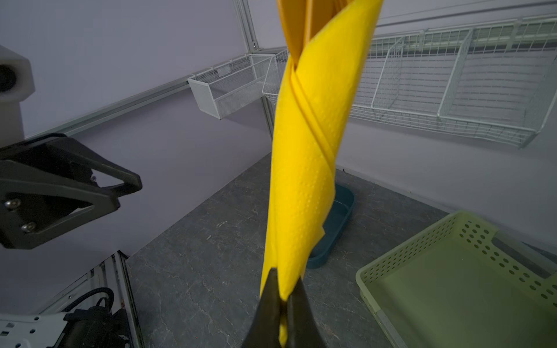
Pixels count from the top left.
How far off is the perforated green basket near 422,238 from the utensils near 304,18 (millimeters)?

491 millimeters.

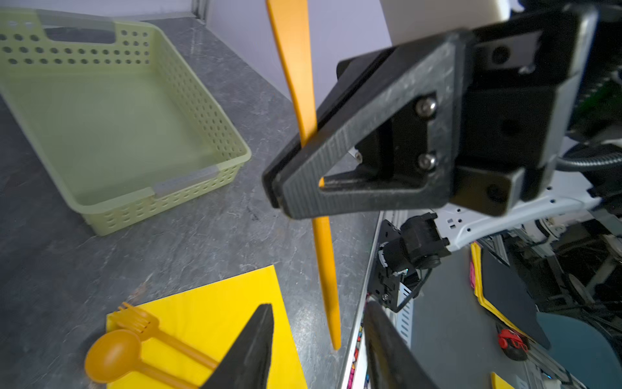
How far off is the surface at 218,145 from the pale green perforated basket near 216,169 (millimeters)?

108 millimeters.

